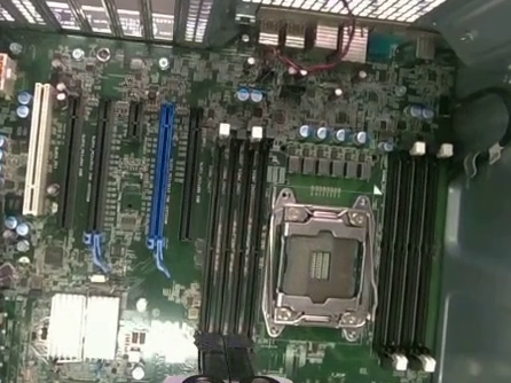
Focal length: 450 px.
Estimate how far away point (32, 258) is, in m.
0.302
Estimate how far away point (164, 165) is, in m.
0.307
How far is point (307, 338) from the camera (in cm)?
31.5
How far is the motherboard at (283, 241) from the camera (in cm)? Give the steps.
Actual size ≈ 30.2 cm
Edges: (3, 232), (439, 246)
Size in pixels = sqrt((439 - 3)^2 + (246 - 232)^2) = 436 px
Depth = focal length * actual size / size in pixels = 450 * 30.2 / 436 = 31.2 cm
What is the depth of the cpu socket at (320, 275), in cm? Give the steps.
Actual size ≈ 8.2 cm
Edges: (318, 324), (323, 206)
Size in pixels = sqrt((323 - 318)^2 + (324 - 206)^2) = 118 px
Depth = focal length * actual size / size in pixels = 450 * 8.2 / 118 = 31.3 cm
